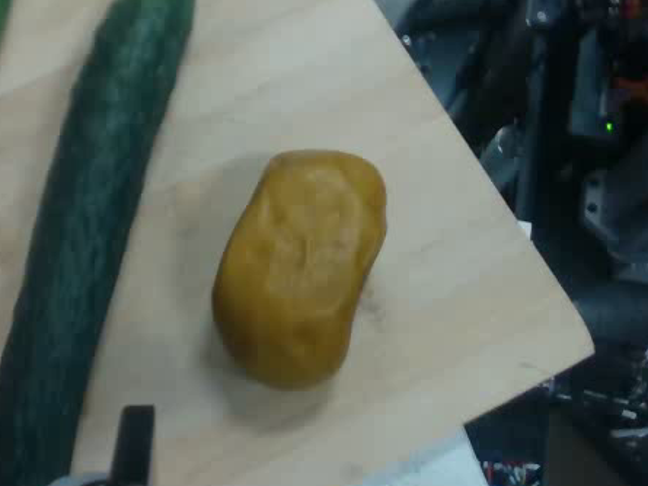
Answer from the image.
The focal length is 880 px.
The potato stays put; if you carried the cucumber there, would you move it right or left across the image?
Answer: right
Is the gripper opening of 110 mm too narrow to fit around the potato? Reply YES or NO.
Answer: NO
